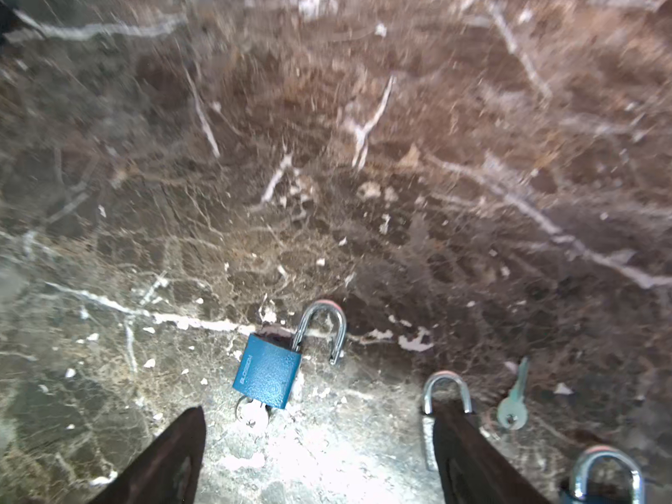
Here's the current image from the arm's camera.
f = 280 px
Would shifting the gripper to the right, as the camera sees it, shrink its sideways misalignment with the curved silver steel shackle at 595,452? yes
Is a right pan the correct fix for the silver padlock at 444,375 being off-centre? yes
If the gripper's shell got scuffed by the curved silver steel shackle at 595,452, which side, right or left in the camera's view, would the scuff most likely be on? right
